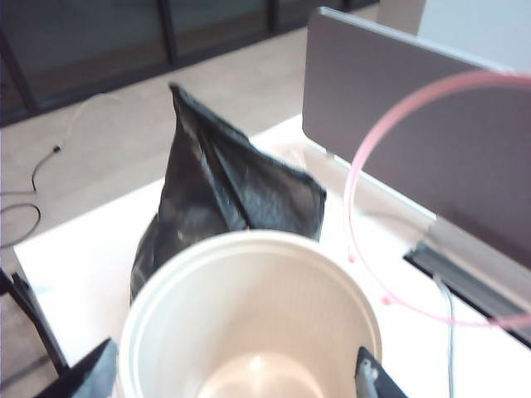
Operator: Work out how far left or right the black garbage bag at pixel column 224, row 186 is from the claw.
Robot: Left by 5.6cm.
Operator: Teleop check — nudging the hand 44cm forward, would it still be short of the black garbage bag at pixel column 224, row 186? Answer yes or no.
Robot: No.
